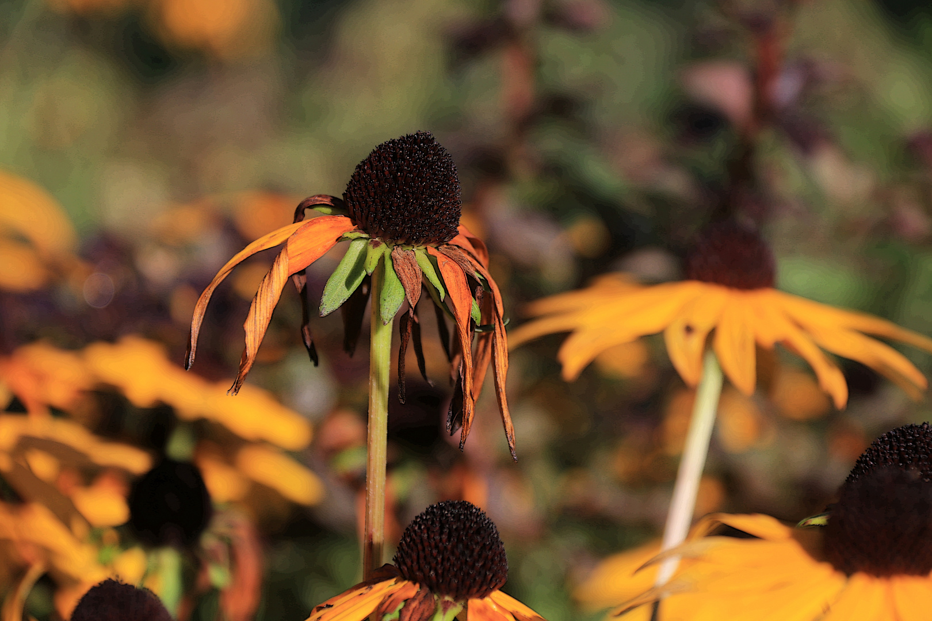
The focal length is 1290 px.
real length of the drooping petal at (499,355)?
A) 16 millimeters B) 8 millimeters C) 30 millimeters D) 58 millimeters
C) 30 millimeters

From this vantage point, how far off is the black-eyed susan flower at (390,273)?
A) 199 millimeters B) 131 millimeters
A) 199 millimeters

Give me the width of the dark seed cone at (453,551), please.
17 millimeters.

More than 21 millimeters wide: is that true of the black-eyed susan flower at (390,273)?
A) No B) Yes
B) Yes

Determine the physical width of the drooping petal at (499,355).
4 millimeters.

How wide should I open the fingers to get around the thin stem at (377,431)?
3 millimeters.

